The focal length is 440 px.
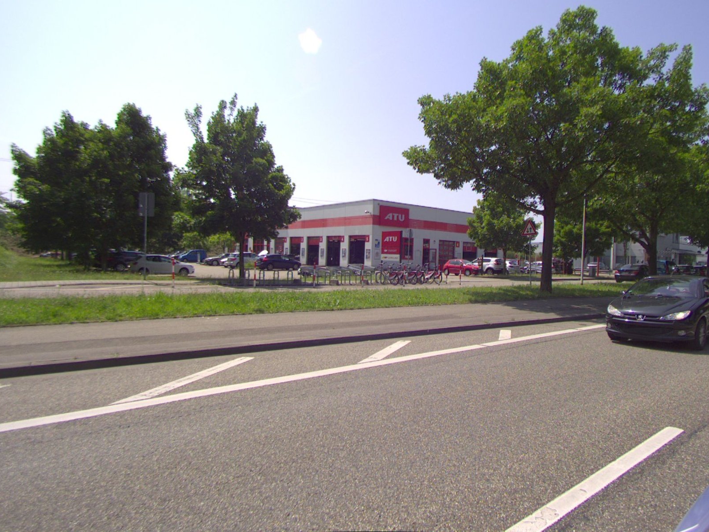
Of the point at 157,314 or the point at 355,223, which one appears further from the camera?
the point at 355,223

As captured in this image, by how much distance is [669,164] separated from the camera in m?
15.9

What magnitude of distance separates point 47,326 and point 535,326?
10598 mm

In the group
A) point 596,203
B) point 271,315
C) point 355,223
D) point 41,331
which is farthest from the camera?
point 355,223

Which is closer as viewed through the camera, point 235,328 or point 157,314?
point 235,328

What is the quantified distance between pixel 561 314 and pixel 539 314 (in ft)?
2.74

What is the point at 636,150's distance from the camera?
15352 millimetres

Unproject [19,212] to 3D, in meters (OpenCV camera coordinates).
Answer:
(-17.18, -2.64, 23.47)

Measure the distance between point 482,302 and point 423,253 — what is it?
3734 cm

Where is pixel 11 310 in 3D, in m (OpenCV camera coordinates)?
(-6.67, 0.82, 8.92)

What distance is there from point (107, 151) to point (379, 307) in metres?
18.7

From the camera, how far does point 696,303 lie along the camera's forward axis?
26.2 ft

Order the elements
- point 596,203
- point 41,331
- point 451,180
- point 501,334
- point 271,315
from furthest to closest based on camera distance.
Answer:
1. point 596,203
2. point 451,180
3. point 271,315
4. point 501,334
5. point 41,331

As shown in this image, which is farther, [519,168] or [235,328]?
[519,168]

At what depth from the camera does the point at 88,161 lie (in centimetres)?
2252

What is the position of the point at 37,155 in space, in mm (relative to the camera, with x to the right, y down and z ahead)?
(-16186, -5464, 23328)

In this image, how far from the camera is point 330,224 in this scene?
168 feet

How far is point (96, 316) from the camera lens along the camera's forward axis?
30.6 ft

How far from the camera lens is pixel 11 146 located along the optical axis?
23363 millimetres

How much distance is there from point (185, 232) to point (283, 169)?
5.66 m

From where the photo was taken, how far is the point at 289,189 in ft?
70.4

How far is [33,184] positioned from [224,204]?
10799 millimetres

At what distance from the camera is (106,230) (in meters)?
23.4
